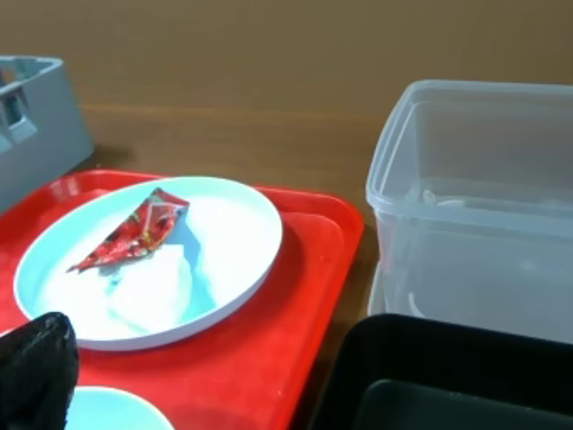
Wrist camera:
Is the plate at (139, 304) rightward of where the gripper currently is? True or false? false
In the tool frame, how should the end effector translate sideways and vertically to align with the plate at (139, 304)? 13 cm left, 17 cm down
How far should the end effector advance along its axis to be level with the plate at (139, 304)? 20 cm
